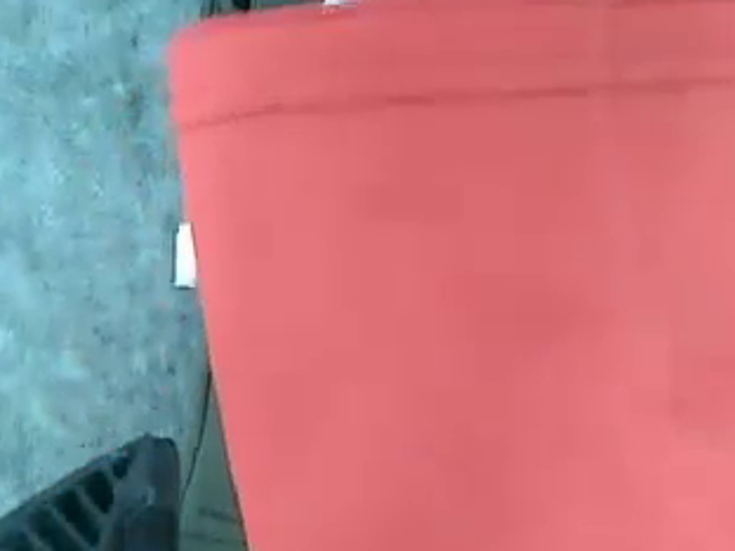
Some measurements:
What depth would a depth sensor at the camera report for the point at (234,257)? Measure in inches.
Approximately 8.8 inches.
is the camera less than 15 inches away from the point at (531,76)
Yep.
Could you tell me how far apart the point at (434,133) and the point at (561,269) really are? Measure in inches.
Approximately 1.6 inches.
Between the point at (618,234) and the point at (347,288), how far is it? Measure in inches.
Approximately 2.3 inches.
Tell me how far into the scene the point at (347,288) sits, measured from the camera. Measure in inches.
Approximately 8.8 inches.
Estimate the camera's range to the point at (561,269). Measure in inches.
Approximately 9.2 inches.
In this picture, how far from the camera is the point at (434,133)? Measure in inches.
Approximately 8.8 inches.
What's the distance to the point at (288,217) from the camera position? Measure in inches.
Approximately 8.7 inches.
